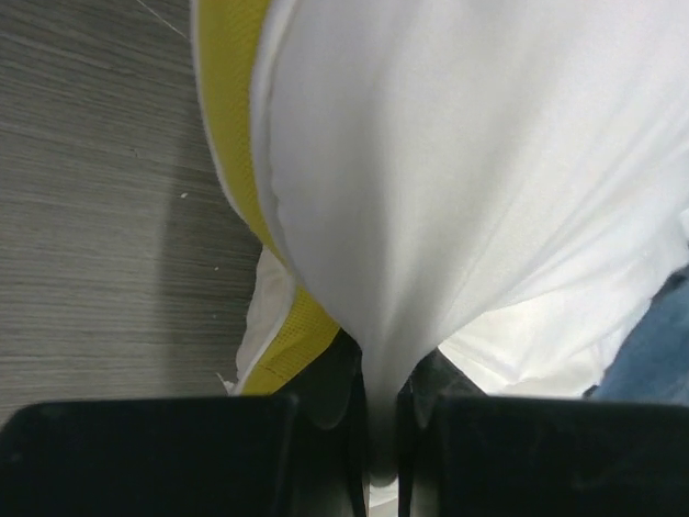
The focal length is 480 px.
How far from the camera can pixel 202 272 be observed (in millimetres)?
272

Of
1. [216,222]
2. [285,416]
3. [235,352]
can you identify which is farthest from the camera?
[235,352]

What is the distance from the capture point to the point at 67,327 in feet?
0.834

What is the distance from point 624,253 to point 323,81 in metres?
0.203

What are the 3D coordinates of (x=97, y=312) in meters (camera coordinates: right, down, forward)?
(-0.127, 0.028, 0.257)

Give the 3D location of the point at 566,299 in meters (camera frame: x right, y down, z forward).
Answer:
(0.119, 0.022, 0.243)

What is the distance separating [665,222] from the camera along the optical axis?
0.264 metres

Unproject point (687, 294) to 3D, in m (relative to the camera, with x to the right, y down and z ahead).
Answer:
(0.235, 0.025, 0.302)

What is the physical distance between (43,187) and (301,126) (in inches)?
5.97

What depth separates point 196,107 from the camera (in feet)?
0.784

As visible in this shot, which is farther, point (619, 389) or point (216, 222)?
point (619, 389)

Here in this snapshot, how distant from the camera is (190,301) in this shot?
10.86 inches

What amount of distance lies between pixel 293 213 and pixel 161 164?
0.137 meters

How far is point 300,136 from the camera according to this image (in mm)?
138

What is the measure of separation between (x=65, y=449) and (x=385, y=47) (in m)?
0.142

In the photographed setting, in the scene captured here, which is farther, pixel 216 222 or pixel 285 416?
pixel 216 222

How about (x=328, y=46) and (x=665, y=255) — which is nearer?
(x=328, y=46)

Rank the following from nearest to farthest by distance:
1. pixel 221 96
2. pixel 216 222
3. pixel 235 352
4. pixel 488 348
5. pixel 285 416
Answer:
pixel 285 416 < pixel 221 96 < pixel 488 348 < pixel 216 222 < pixel 235 352

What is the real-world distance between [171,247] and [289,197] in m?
0.147

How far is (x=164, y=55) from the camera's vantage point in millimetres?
225

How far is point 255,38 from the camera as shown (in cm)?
12.2

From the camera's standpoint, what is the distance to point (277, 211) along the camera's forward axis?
0.434 ft

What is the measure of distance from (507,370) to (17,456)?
23.6 cm
